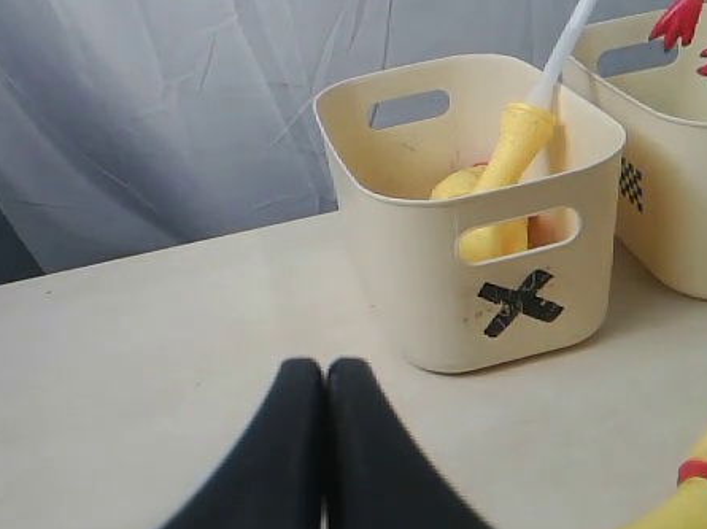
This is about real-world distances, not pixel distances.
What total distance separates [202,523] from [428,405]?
0.47 metres

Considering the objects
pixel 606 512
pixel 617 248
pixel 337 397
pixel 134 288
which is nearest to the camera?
pixel 337 397

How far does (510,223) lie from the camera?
0.59 metres

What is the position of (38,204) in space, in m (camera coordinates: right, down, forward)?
(-0.407, -0.078, 0.996)

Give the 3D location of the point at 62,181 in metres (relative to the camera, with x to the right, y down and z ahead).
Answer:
(-0.368, -0.104, 0.973)

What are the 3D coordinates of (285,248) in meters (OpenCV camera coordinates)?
(-0.064, -0.015, 0.731)

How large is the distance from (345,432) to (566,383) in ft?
1.53

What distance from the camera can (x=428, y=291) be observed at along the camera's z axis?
0.51m

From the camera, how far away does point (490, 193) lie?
0.46 metres

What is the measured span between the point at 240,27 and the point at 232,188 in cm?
20.5

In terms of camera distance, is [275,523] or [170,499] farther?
[170,499]

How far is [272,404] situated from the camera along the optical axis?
0.10 metres

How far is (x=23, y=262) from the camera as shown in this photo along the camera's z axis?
1.05 metres

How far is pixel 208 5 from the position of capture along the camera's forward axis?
807mm

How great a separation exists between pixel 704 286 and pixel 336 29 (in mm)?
457

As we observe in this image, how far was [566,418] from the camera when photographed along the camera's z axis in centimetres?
50.8

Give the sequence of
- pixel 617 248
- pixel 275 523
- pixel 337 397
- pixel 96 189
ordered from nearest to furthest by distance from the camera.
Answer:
pixel 275 523 → pixel 337 397 → pixel 617 248 → pixel 96 189

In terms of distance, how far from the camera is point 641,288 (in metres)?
0.61

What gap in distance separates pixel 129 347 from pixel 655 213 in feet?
1.36

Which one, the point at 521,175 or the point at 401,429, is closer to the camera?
the point at 401,429

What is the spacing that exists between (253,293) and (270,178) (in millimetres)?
291

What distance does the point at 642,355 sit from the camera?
548 mm

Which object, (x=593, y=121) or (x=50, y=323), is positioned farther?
(x=50, y=323)
